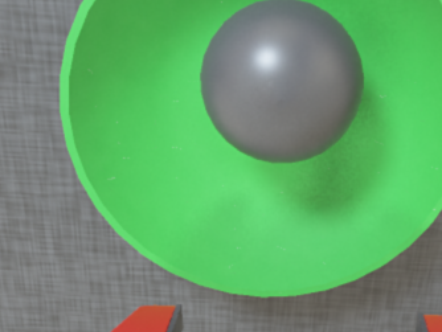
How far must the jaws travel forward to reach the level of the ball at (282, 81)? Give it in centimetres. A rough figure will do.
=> roughly 7 centimetres
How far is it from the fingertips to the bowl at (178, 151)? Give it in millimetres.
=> roughly 140 millimetres
